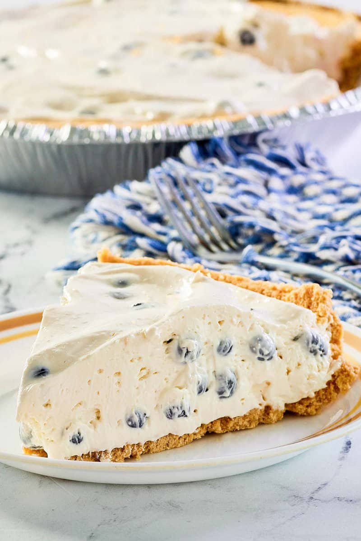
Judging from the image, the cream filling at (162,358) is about 9.9 cm long.
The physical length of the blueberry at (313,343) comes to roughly 1.1 cm.
